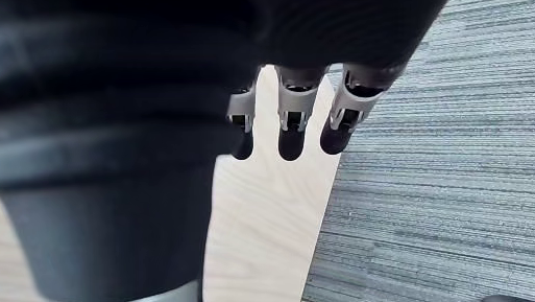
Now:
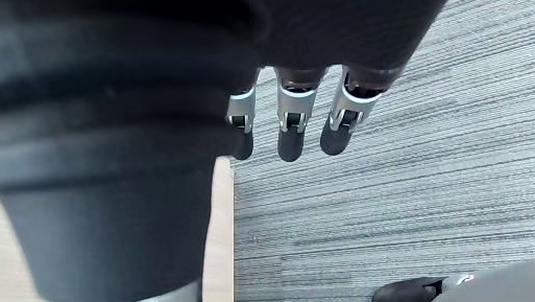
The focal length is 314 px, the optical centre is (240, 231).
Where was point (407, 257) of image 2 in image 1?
[532, 283]
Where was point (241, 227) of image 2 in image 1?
[338, 199]
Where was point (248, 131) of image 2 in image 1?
on the gripper
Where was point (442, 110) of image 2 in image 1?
out of view
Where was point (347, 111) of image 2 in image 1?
on the gripper
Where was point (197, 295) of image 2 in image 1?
on the gripper
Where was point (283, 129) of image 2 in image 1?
on the gripper
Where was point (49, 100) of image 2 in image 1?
on the gripper
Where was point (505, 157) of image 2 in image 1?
out of view
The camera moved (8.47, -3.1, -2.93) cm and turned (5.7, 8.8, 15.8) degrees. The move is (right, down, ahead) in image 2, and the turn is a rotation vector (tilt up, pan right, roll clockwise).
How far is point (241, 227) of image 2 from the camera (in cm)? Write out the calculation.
In image 1: (338, 199)
Lens distortion: small
With the camera's turn undone = (338, 199) rotated by (-5.7, -8.8, -15.8) degrees = (279, 213)
Parallax in x = 279 - 241 = 38 px
Pixels from centre = 279 - 240 = 39 px
Depth = (focal length · move right - pixels from centre · move ahead) / parallax = (314 · 8.47 - 39 · (-2.93)) / 38 = (2659.58 - (-114.27)) / 38 = 2773.85 / 38 = 73.0 cm
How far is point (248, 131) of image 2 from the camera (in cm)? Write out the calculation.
In image 1: it moves with the camera, so can't triangulate
Depth ≈ 16.2 cm
